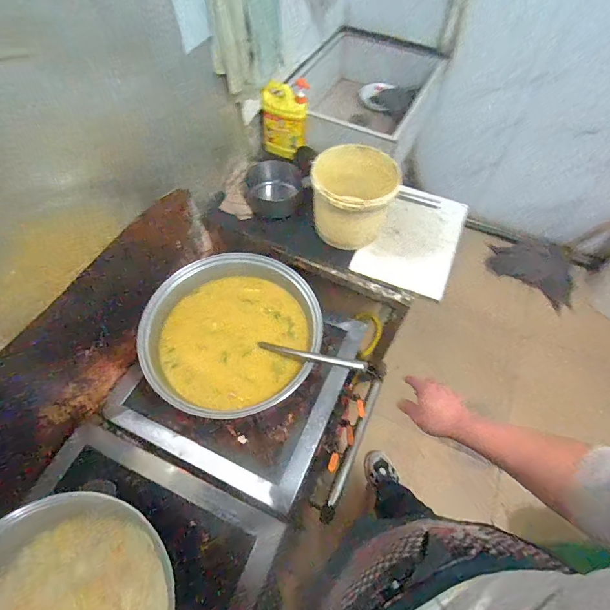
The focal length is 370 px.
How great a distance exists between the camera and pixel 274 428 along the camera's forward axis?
104.5cm

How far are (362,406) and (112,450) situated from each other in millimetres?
739

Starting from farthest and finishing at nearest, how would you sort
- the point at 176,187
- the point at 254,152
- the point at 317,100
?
the point at 317,100 > the point at 254,152 > the point at 176,187

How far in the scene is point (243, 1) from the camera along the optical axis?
88.2cm

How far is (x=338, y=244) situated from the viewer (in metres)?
1.127

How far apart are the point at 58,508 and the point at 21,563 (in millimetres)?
105

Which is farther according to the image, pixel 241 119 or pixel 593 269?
pixel 593 269

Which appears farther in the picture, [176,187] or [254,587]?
[176,187]

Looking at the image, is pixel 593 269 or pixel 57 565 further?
pixel 593 269

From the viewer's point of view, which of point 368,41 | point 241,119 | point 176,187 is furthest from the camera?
point 368,41

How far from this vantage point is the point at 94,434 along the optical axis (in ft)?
3.196

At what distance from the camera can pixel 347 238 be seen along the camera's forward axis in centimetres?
110.6

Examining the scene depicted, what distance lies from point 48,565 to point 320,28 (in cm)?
182.9

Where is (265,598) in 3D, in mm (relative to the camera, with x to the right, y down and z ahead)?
(-86, 646, 805)

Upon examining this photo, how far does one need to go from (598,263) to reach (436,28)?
4.612 feet

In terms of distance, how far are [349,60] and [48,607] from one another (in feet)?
6.988

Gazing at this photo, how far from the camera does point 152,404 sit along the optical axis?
42.36 inches

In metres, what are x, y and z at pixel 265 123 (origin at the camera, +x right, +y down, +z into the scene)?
(-0.137, -0.635, 1.278)

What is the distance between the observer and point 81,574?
0.764 m

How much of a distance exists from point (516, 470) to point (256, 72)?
1146 millimetres

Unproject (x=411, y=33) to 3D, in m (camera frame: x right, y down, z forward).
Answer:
(0.437, -1.108, 1.496)

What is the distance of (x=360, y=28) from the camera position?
1609 mm

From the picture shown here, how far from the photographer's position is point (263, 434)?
3.399ft
